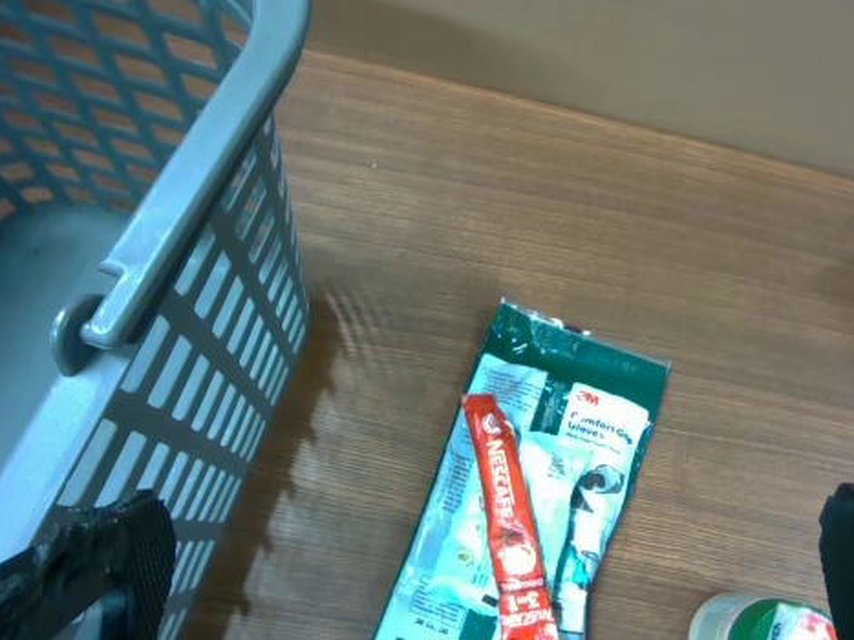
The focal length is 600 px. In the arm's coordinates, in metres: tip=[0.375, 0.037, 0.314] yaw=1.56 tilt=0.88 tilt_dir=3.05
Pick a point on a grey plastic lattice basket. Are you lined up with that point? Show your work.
Grey plastic lattice basket: pixel (117, 291)
Going straight down, the gripper lands at: (461, 560)
Gap right in the image ~ -0.101 m
Gap up in the image ~ 0.061 m
Image right, in the arm's axes = (cos(yaw), sin(yaw)) = (cos(1.56), sin(1.56)) = (0.011, 1.000)
Image up, in the arm's axes = (-sin(yaw), cos(yaw)) = (-1.000, 0.011)
Move = gap right * image right + gap up * image up = -0.101 * (0.011, 1.000) + 0.061 * (-1.000, 0.011) = (-0.062, -0.100) m
Target = tip + move = (0.375, 0.037) + (-0.062, -0.100) = (0.313, -0.063) m
Length of the move = sqrt((-0.062)**2 + (-0.100)**2) = 0.118 m
Lined up (within 0.02 m)? 0.118 >= 0.02, so no
